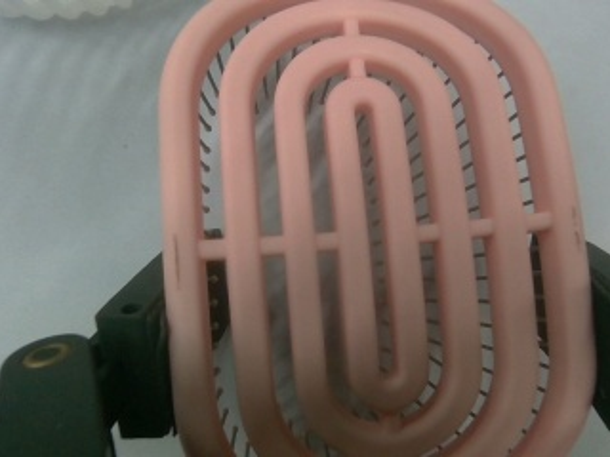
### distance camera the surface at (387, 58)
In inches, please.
approximately 2.8 in

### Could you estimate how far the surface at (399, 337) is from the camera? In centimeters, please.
approximately 6.5 cm

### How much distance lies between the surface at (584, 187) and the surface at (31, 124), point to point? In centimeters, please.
approximately 14.6 cm

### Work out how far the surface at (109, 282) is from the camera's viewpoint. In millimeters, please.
approximately 102 mm

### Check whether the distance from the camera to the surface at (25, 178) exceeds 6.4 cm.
yes

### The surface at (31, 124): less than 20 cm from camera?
yes

